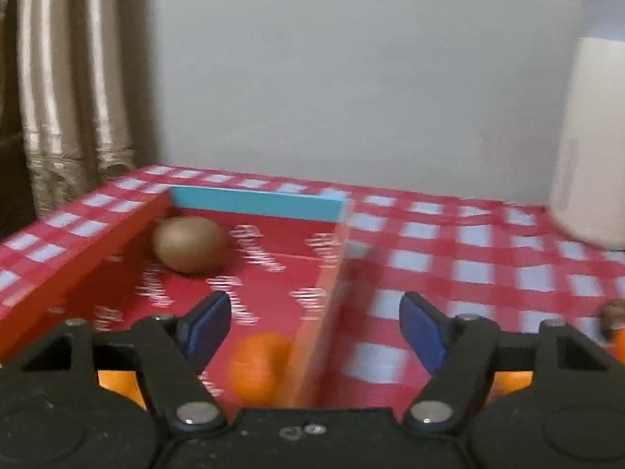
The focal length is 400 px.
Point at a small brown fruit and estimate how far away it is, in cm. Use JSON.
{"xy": [188, 244], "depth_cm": 29.3}
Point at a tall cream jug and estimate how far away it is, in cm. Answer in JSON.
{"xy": [609, 167], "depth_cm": 30.7}
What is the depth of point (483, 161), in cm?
48.0
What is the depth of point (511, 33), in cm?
41.0
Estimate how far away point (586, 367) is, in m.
0.068
